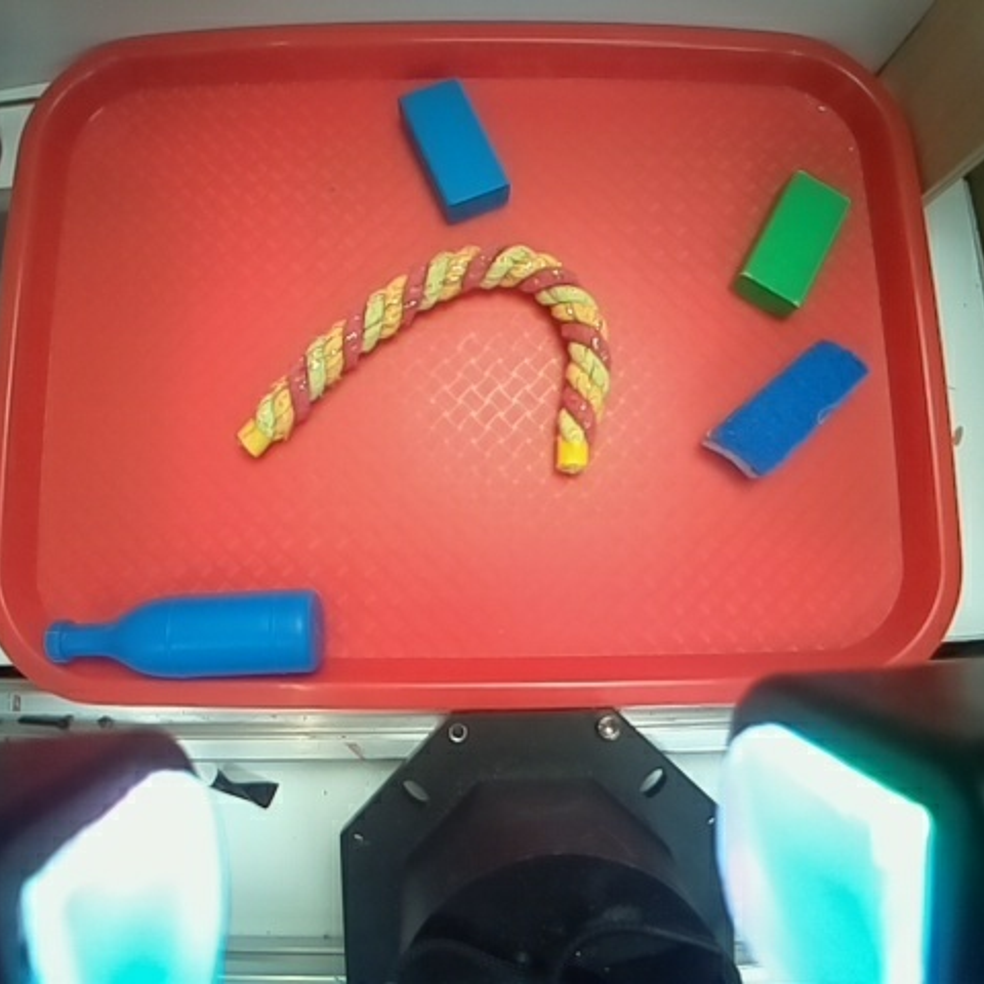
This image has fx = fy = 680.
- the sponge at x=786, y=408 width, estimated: 0.03 meters
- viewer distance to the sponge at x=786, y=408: 0.28 meters
